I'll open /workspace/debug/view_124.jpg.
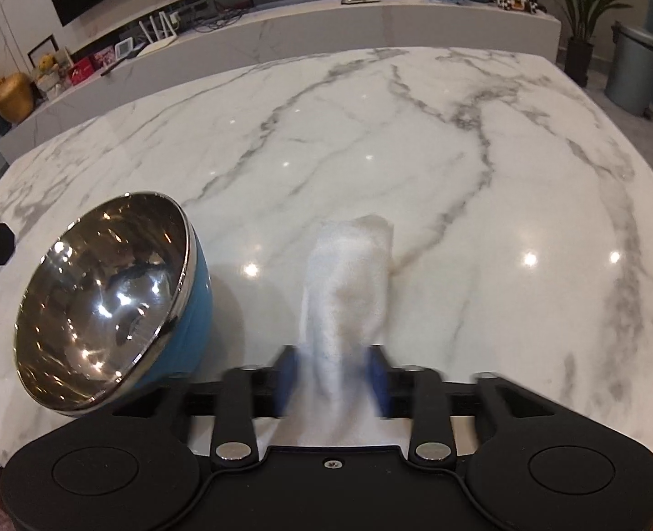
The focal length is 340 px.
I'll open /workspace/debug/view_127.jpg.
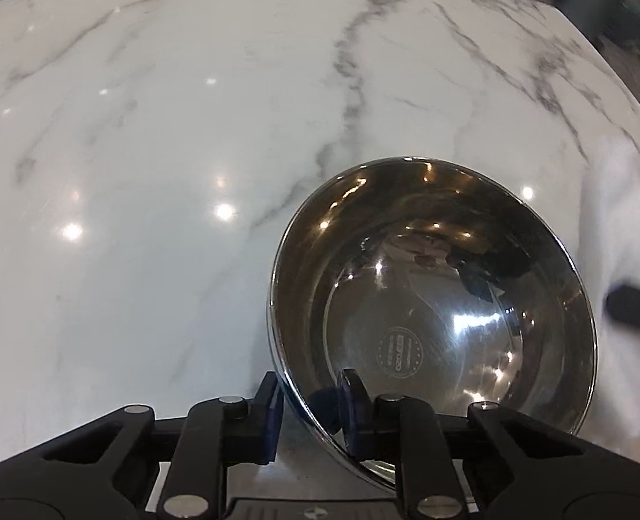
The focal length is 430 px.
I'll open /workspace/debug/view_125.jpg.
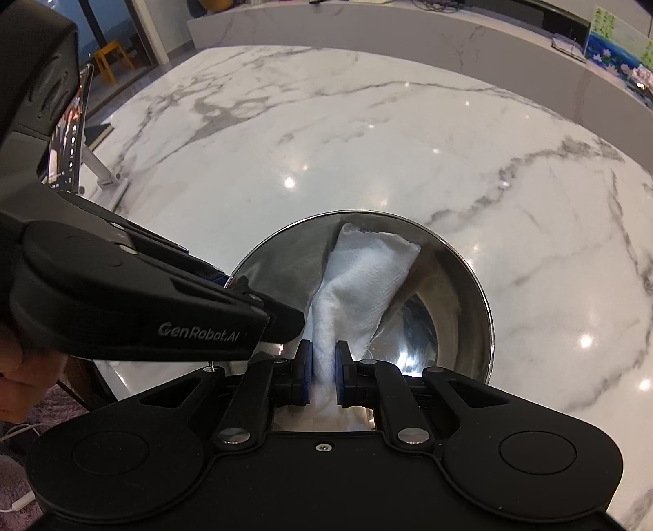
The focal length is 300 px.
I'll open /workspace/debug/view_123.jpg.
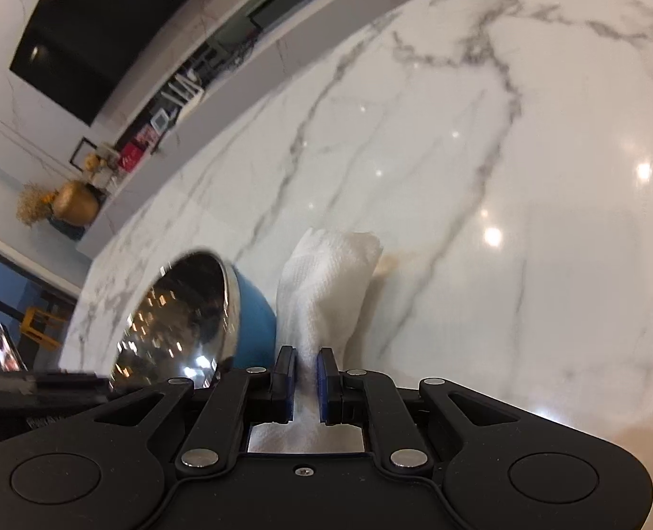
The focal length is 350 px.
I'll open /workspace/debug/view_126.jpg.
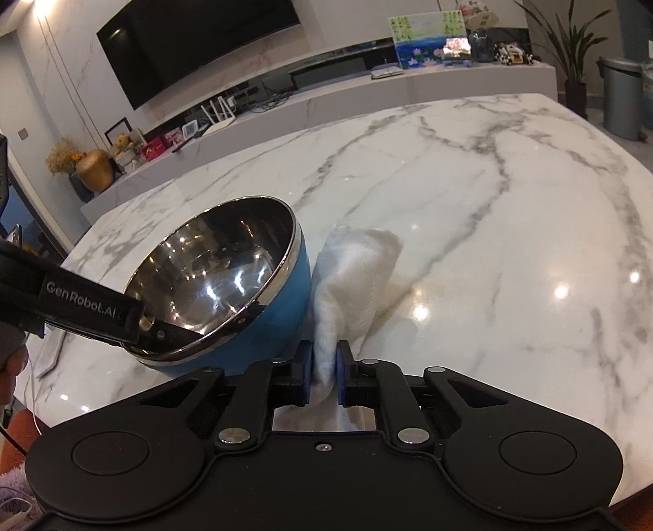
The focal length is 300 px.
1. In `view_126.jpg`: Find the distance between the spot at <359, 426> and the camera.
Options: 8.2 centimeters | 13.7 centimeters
13.7 centimeters
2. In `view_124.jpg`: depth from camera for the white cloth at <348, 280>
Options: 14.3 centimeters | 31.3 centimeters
14.3 centimeters
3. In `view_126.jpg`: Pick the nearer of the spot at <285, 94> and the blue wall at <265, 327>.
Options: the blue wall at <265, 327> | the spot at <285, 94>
the blue wall at <265, 327>
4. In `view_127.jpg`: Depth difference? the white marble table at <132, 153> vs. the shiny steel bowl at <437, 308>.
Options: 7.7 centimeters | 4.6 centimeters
4.6 centimeters
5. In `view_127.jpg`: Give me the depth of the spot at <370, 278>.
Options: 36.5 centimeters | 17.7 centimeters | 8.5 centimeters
17.7 centimeters
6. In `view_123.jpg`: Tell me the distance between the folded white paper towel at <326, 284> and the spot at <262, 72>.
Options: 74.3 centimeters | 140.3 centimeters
140.3 centimeters
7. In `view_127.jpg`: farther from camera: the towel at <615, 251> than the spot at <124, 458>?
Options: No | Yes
Yes
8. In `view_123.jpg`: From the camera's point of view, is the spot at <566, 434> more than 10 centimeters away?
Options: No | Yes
No
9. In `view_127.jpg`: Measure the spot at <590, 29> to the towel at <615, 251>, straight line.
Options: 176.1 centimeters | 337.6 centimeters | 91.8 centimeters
176.1 centimeters
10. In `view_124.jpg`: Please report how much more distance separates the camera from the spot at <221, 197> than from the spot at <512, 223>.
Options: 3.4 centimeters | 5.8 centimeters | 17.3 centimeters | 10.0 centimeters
5.8 centimeters
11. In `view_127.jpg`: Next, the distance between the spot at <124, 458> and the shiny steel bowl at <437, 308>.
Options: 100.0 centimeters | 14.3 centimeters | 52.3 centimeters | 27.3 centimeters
14.3 centimeters
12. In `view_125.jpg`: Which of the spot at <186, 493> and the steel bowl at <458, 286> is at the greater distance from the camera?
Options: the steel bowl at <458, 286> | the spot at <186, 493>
the steel bowl at <458, 286>
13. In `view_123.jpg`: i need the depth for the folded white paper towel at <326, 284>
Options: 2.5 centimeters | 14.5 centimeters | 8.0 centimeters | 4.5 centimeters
14.5 centimeters
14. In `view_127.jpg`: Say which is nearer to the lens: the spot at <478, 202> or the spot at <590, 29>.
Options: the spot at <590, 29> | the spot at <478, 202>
the spot at <478, 202>
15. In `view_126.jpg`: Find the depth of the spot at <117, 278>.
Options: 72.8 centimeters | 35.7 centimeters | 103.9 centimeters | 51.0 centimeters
35.7 centimeters
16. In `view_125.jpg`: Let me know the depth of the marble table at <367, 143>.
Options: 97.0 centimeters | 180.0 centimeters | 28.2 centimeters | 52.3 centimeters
28.2 centimeters
